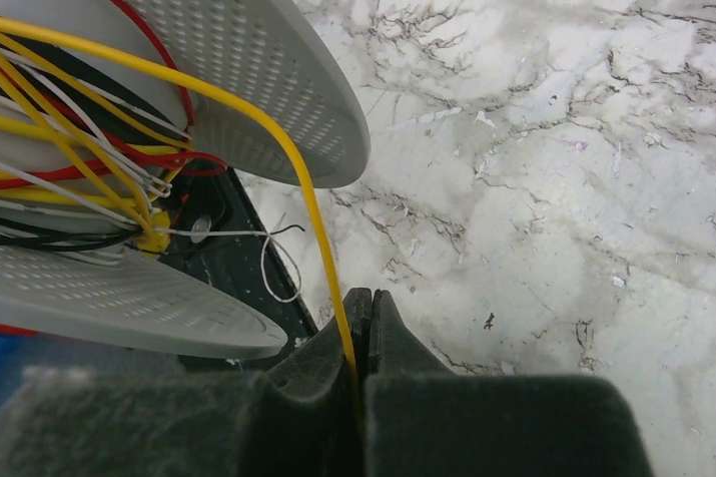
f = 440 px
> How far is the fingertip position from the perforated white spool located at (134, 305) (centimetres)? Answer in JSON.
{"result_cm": 7}
